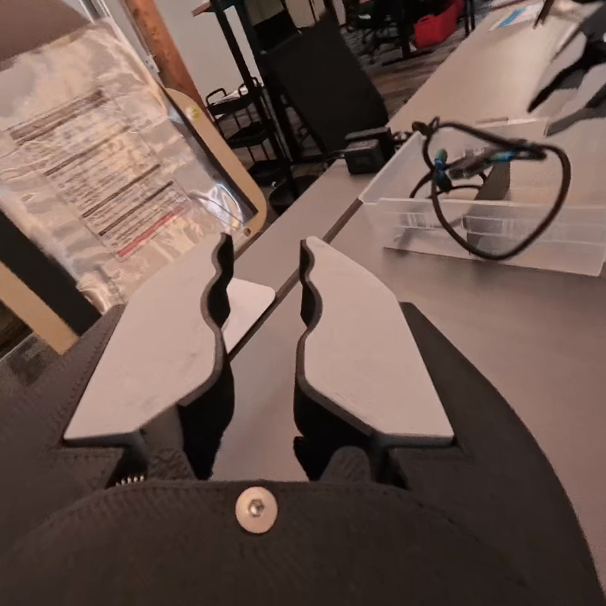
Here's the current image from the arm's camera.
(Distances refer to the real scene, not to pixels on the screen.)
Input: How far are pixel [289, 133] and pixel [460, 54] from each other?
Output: 157.3 cm
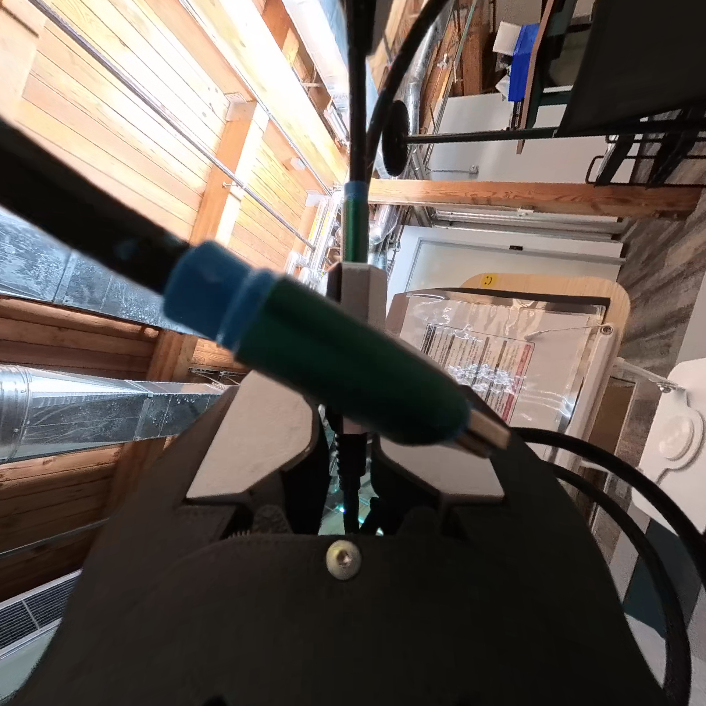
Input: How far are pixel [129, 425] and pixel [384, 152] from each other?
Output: 227.8 cm
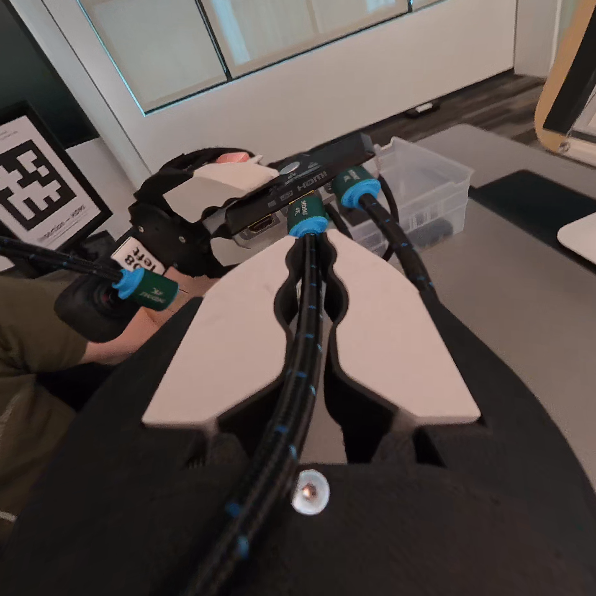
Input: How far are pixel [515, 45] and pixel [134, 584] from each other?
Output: 396.7 cm
